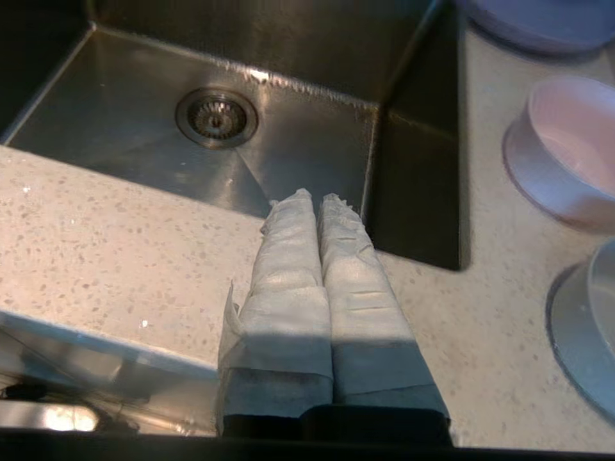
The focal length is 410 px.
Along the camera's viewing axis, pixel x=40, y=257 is 22 centimetres out.
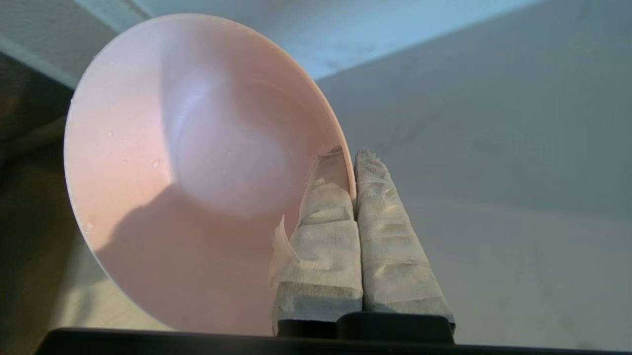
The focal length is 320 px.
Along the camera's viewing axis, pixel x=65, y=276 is 30 centimetres out.
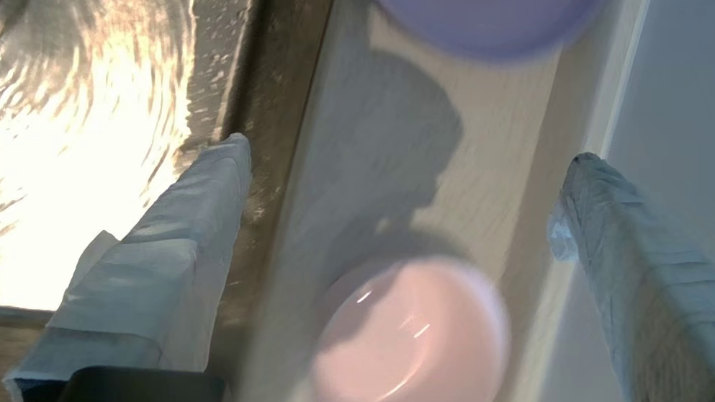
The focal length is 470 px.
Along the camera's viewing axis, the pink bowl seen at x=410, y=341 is 32 centimetres out.
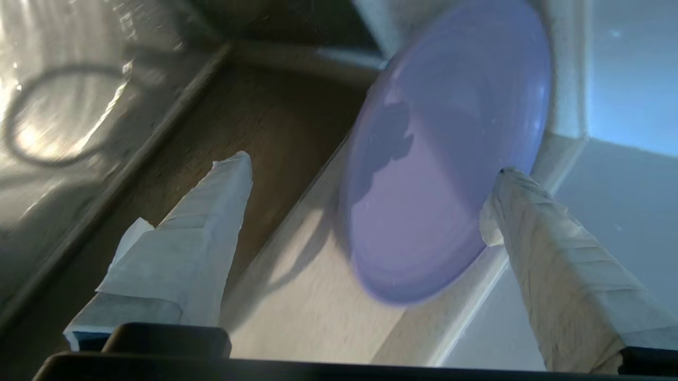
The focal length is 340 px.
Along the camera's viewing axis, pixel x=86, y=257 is 32 centimetres out.
